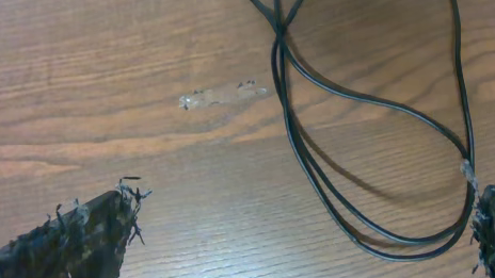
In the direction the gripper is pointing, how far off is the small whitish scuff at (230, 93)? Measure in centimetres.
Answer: 22.3
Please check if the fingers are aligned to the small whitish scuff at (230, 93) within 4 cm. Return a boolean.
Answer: False
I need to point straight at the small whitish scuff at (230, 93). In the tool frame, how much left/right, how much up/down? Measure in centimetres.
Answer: 6.1 to the left, then 6.0 down
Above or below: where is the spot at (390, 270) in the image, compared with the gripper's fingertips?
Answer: Below
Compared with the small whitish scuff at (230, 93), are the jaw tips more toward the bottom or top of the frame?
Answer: Bottom
